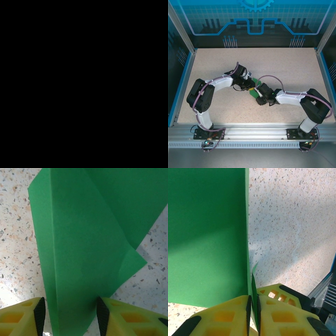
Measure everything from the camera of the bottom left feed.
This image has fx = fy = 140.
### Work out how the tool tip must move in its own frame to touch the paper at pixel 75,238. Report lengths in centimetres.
Right 0.3 centimetres / up 4.3 centimetres / forward 1.4 centimetres.

